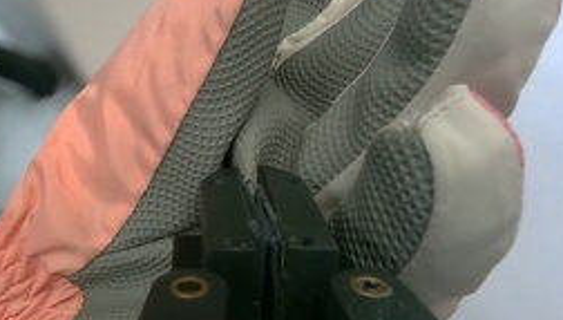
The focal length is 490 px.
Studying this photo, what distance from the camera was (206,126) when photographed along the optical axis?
101 millimetres

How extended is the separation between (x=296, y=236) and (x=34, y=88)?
25.1cm

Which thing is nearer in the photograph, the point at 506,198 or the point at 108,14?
the point at 506,198

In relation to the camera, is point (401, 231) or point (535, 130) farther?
point (535, 130)

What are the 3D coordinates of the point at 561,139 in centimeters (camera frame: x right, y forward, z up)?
(12.2, 23.6, 0.9)

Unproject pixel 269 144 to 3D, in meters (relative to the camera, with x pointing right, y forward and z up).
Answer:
(-0.003, 0.112, 0.004)

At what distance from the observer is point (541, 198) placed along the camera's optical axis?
0.222 m

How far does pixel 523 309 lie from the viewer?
0.199 meters

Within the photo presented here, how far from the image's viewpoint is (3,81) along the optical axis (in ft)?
0.956

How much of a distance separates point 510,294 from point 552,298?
14 millimetres

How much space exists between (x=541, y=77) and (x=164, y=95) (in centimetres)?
21.4

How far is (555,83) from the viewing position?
0.253 meters

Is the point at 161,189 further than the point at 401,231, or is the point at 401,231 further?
the point at 161,189

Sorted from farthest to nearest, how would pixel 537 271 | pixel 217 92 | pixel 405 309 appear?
pixel 537 271, pixel 217 92, pixel 405 309

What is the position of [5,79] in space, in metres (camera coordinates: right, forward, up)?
(-0.163, 0.268, 0.048)

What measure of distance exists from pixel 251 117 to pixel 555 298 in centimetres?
15.5

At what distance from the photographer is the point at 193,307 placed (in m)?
0.064

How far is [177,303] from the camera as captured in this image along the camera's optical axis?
64 mm

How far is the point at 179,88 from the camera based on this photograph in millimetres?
101

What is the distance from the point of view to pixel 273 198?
0.090m

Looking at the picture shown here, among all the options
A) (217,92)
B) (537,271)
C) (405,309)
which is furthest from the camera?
(537,271)

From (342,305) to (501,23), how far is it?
0.164 ft
